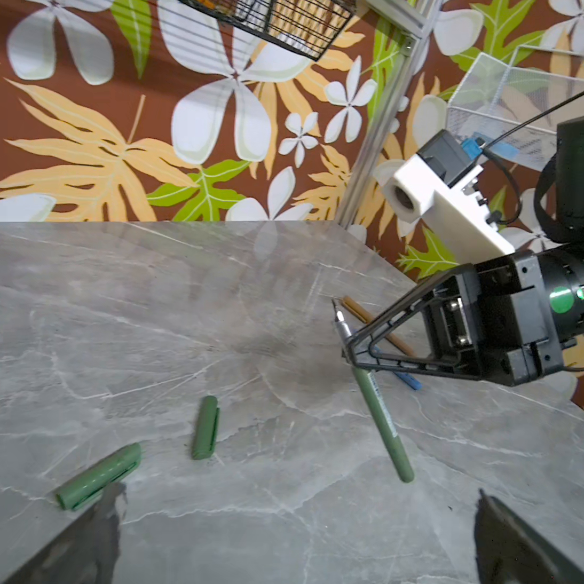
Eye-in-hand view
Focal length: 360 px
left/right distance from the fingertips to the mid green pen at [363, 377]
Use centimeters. 4.6 centimeters right
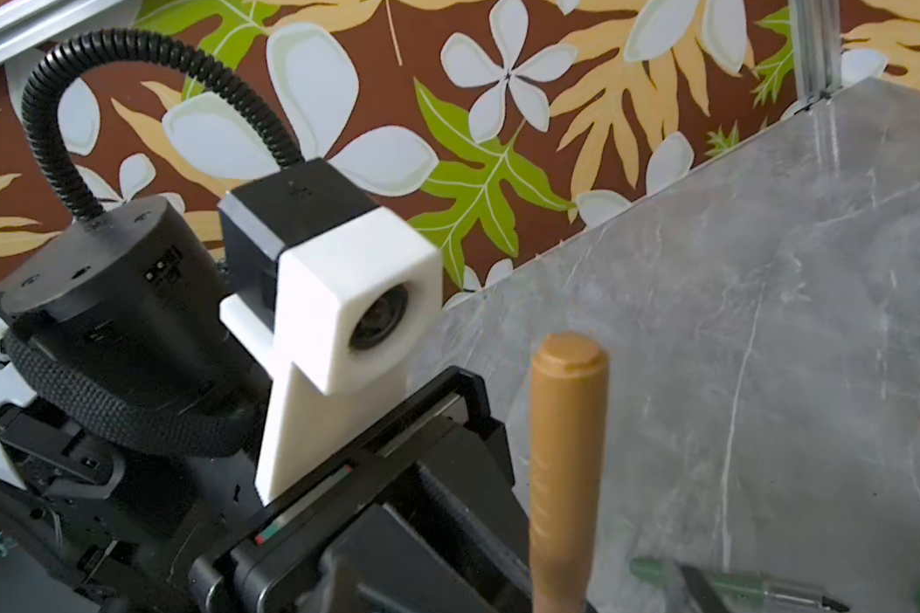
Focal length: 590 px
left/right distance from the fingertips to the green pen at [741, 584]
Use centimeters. 14.4 centimeters right
